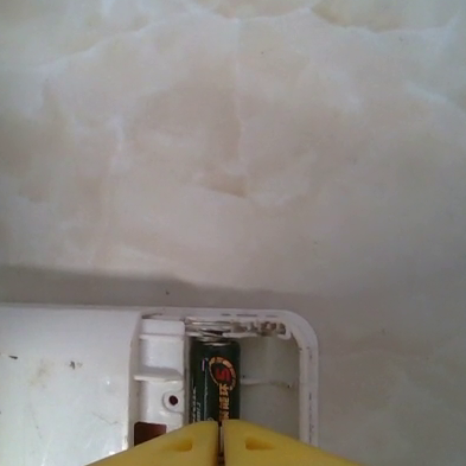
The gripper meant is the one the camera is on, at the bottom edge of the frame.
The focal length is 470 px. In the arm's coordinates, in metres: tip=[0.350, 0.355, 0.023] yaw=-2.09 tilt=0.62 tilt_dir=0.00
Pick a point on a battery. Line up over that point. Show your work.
Battery: pixel (215, 357)
Going straight down, the gripper lands at: (239, 427)
Offset right in the picture: about -0.002 m
Offset up in the picture: about 0.017 m
Picture right, in the arm's axes = (cos(yaw), sin(yaw)) = (cos(-2.09), sin(-2.09)) = (-0.496, -0.868)
Picture up, in the arm's axes = (-sin(yaw), cos(yaw)) = (0.868, -0.496)
Move = offset right * picture right + offset up * picture up = -0.002 * (-0.496, -0.868) + 0.017 * (0.868, -0.496) = (0.016, -0.007) m
Target = tip + move = (0.350, 0.355) + (0.016, -0.007) = (0.366, 0.348) m
Distance to move = sqrt(0.016^2 + (-0.007)^2) = 0.017 m
Lined up before moving (within 0.02 m)? 0.017 < 0.02, so yes
